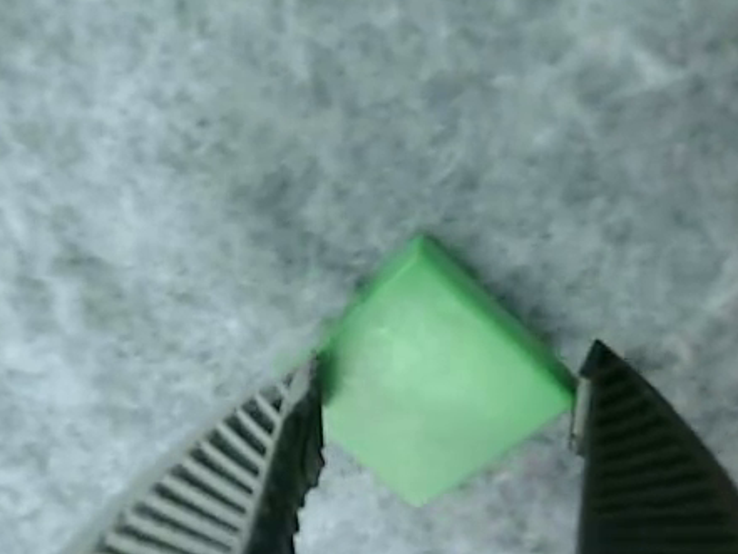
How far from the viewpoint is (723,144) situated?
10.8cm

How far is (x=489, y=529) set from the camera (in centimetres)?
14.7

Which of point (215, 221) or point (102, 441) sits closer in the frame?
point (215, 221)

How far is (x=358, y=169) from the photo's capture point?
10.8 centimetres

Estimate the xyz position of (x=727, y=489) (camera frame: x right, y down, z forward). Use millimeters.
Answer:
(43, 26, 91)

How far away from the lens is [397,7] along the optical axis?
0.097 meters

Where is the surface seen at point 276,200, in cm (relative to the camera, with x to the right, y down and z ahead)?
(-1.3, -1.1, 11.0)

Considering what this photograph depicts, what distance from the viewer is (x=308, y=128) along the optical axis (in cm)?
10.5

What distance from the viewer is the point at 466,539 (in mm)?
148

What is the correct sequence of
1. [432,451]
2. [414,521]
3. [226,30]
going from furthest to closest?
[414,521], [432,451], [226,30]

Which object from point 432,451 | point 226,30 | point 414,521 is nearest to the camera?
point 226,30

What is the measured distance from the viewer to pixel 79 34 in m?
0.098

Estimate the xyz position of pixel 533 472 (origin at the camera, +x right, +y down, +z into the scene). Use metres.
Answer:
(0.031, 0.037, 0.140)

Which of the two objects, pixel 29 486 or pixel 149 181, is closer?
pixel 149 181

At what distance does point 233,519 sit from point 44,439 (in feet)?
0.187

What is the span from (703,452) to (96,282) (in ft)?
0.294

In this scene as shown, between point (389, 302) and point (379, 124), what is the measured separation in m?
0.025

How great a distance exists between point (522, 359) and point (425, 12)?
51mm

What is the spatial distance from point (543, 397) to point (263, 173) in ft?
0.175

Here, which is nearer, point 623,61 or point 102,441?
point 623,61

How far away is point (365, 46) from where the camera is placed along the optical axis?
3.91 inches

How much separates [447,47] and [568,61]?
0.65 inches

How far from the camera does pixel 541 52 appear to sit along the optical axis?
0.329 ft
